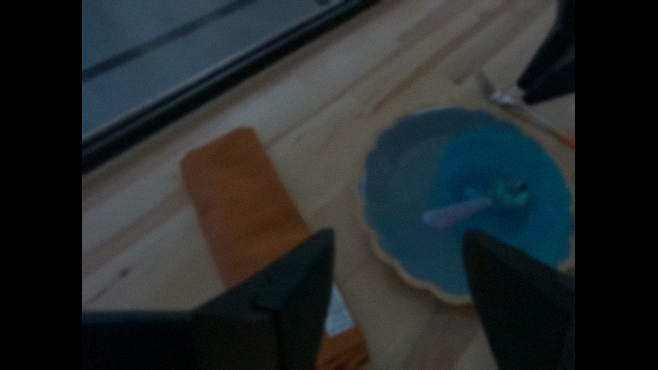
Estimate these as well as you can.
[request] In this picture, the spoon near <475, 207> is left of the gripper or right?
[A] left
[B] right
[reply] B
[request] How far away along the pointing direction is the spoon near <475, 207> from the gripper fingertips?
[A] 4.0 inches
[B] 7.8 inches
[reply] B
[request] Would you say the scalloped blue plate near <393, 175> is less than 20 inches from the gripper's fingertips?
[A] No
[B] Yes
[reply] B
